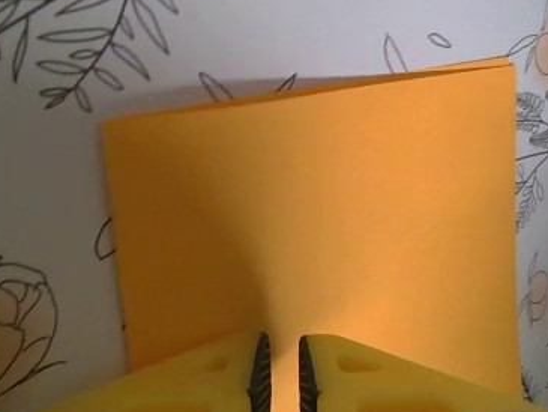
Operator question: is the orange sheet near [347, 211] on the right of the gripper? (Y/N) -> Y
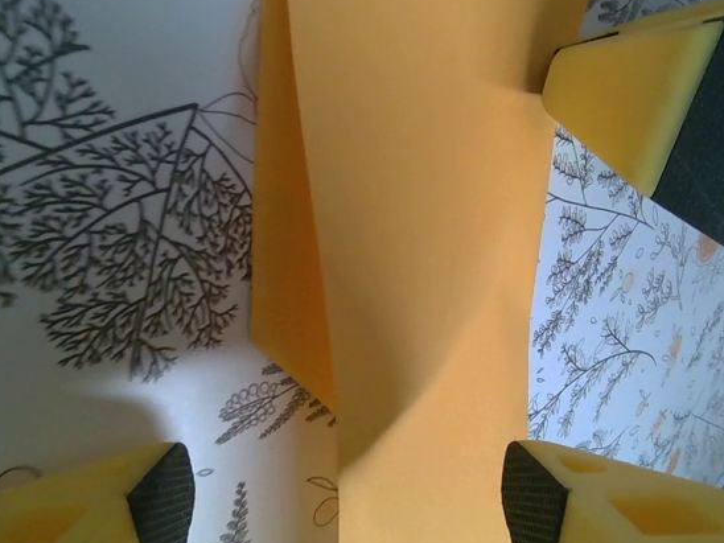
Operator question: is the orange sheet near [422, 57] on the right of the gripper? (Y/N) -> Y
